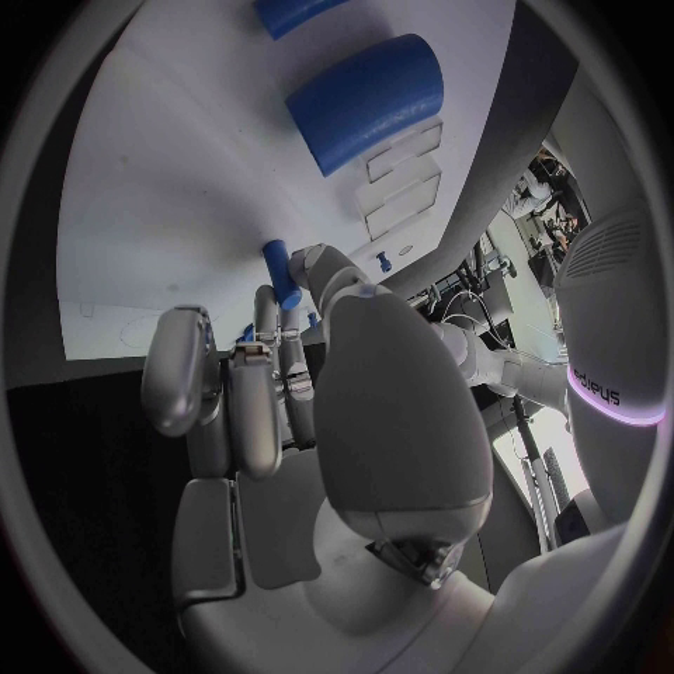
Straight-line distance, the small blue peg seen at (280,268) to point (180,256): 62 mm.
The z-distance from the camera to point (180,256) is 83 mm.
Depth comparison of point (212,211) and point (384,212): the farther is point (384,212).
